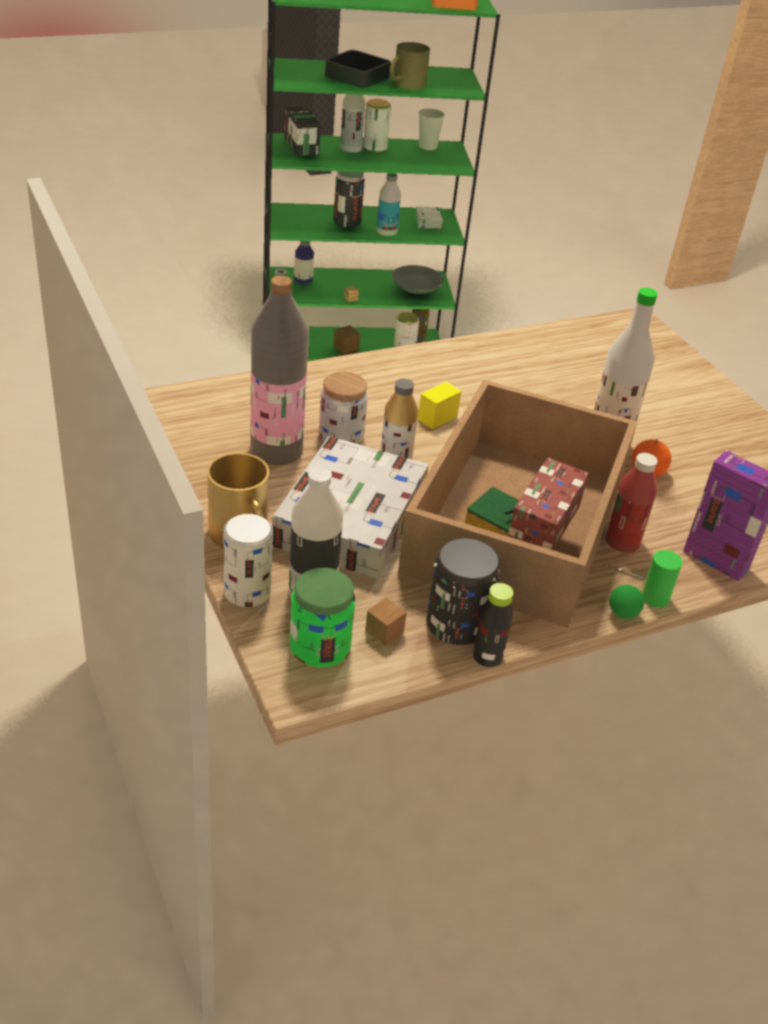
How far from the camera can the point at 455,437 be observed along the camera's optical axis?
1714mm

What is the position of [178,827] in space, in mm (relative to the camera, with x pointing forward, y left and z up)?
(1581, 291, -447)

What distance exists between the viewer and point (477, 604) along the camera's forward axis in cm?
148.8

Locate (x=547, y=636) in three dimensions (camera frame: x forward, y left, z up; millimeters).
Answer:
(1570, -230, -175)

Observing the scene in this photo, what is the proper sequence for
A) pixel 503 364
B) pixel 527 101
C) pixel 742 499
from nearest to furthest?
1. pixel 742 499
2. pixel 503 364
3. pixel 527 101

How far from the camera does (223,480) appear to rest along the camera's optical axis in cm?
166.5

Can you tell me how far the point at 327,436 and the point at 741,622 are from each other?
1.232 meters

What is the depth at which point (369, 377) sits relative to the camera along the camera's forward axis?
2043 millimetres

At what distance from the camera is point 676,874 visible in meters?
2.049

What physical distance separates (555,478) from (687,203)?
234.5 cm

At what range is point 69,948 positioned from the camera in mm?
1842

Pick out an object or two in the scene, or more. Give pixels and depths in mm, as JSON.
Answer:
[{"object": "block", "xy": [439, 405], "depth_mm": 1909}, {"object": "bottle", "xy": [494, 626], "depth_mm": 1466}]

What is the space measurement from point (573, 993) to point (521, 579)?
30.47 inches

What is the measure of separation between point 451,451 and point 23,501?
1.388 metres

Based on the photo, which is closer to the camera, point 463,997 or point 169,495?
point 169,495

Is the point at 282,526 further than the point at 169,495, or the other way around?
the point at 282,526

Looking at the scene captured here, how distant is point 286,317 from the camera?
1665 mm

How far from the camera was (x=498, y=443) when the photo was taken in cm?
189.9
